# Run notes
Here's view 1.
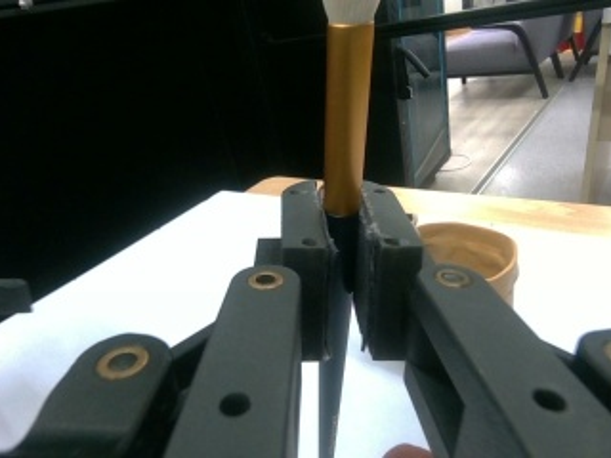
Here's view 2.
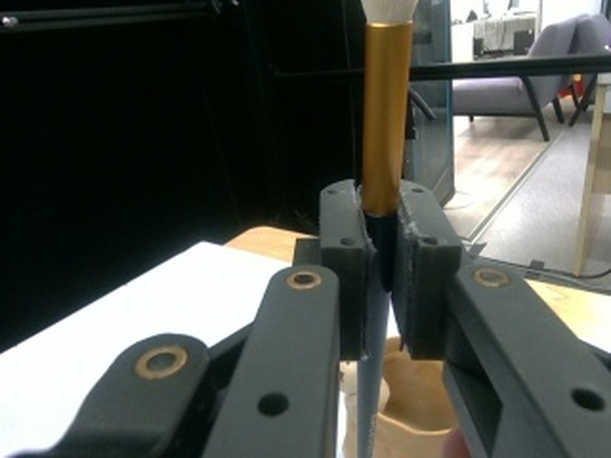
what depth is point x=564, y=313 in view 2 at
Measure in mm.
376 mm
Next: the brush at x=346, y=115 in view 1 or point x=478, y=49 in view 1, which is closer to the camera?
the brush at x=346, y=115 in view 1
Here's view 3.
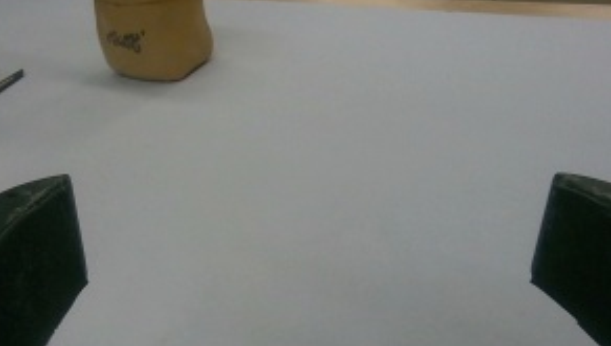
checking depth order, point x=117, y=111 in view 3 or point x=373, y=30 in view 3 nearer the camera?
point x=117, y=111 in view 3
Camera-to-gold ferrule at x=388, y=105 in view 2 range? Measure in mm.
90 mm
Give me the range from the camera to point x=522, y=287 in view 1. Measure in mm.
328 mm
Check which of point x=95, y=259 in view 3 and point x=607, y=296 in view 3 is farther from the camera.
point x=95, y=259 in view 3
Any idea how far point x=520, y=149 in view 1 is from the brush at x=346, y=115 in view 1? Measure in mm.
2409 mm
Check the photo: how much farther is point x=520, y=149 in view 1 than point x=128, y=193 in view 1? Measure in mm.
951 mm
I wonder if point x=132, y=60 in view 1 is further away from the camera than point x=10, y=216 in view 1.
yes
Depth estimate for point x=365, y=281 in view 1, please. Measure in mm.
89 mm
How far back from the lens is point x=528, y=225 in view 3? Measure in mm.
190 mm
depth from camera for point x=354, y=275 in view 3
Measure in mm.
176 mm
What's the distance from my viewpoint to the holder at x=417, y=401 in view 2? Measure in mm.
266 mm
